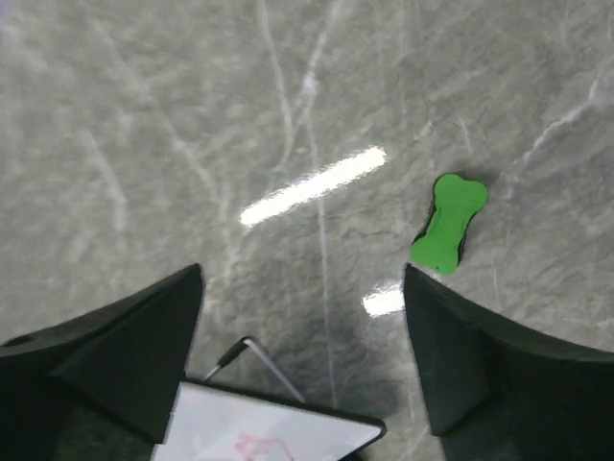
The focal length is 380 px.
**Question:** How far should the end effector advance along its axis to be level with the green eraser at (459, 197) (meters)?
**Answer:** Looking down the gripper's axis, the fingertips are behind the green eraser at (459, 197) by 0.109 m.

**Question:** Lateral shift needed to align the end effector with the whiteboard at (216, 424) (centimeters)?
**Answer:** Measured left/right from the fingertips, the whiteboard at (216, 424) sits 6.8 cm left.

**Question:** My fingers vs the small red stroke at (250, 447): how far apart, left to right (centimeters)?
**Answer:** The off-center distance of the small red stroke at (250, 447) from the gripper centerline is 4.8 cm left.

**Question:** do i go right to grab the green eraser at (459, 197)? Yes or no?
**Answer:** Yes.

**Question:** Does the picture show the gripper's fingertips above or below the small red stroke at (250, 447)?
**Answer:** The gripper's fingertips appear above the small red stroke at (250, 447) in the picture.

